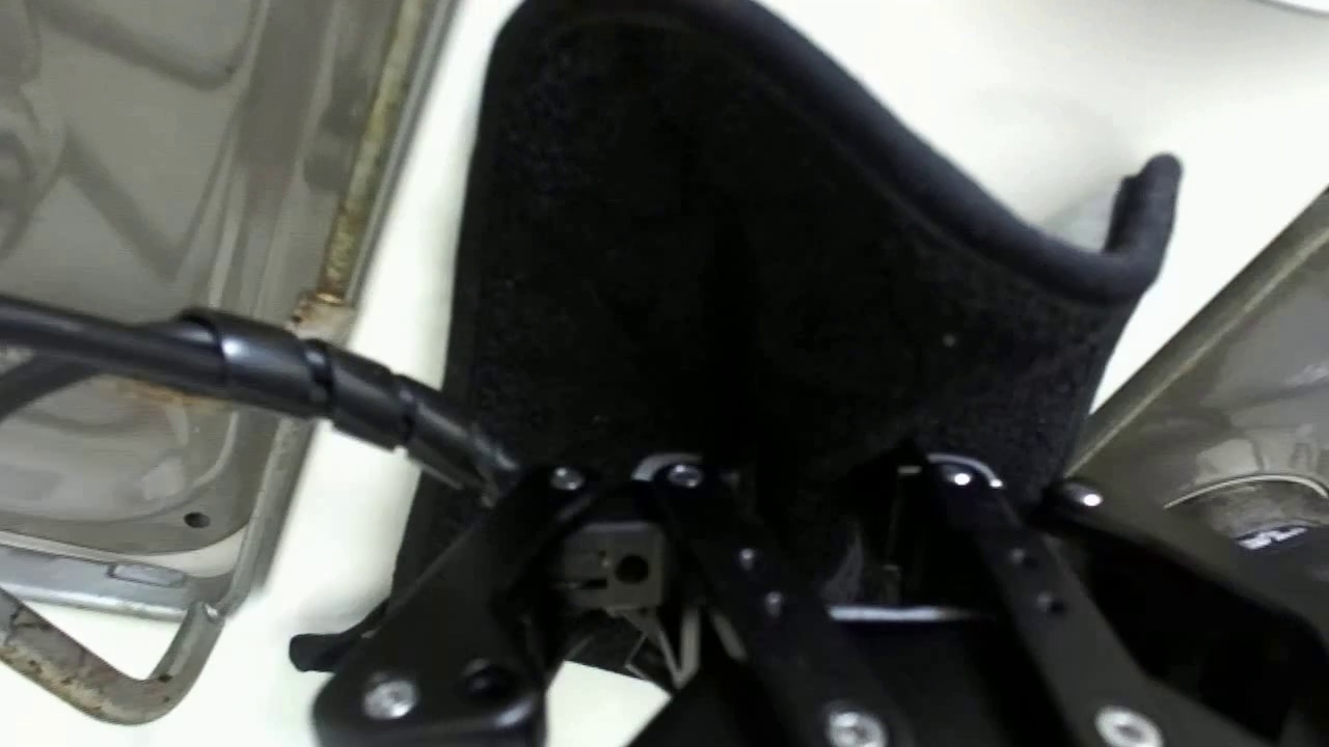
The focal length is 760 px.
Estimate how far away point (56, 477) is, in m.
0.170
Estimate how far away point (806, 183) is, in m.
0.125
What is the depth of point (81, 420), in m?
0.162
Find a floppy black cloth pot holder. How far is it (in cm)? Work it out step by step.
Location: (759, 297)
Edges: (469, 180), (1086, 410)
Span in the image = √((1086 − 469)² + (410 − 180)²) = 658 px
True span ≈ 12.1 cm
Depth = focal length × true span / span in the image = 760 × 12.1 / 658 = 14.0 cm
